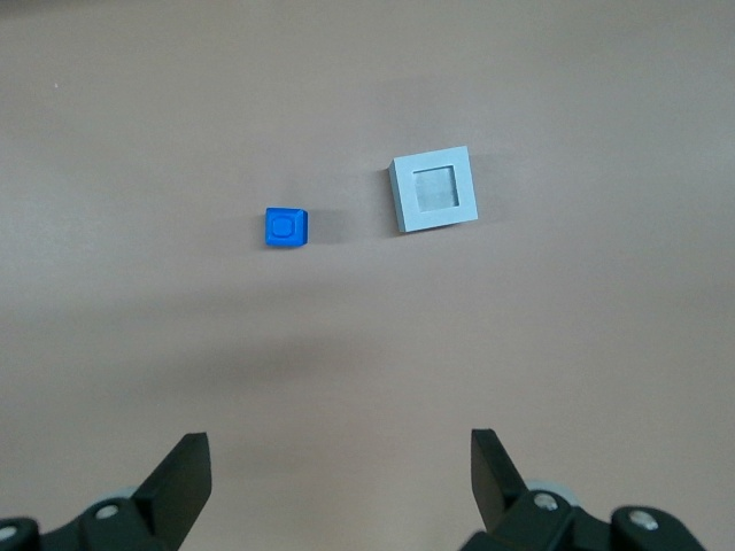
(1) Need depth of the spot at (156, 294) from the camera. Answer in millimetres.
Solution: 611 millimetres.
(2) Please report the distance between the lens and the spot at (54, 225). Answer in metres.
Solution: 0.598 metres.
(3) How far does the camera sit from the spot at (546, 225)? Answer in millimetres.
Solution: 628 millimetres.
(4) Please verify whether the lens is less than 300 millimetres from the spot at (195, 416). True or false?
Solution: False.
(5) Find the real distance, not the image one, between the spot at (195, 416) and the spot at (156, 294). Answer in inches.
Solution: 7.1 inches.
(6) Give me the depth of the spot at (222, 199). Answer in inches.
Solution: 23.8 inches.
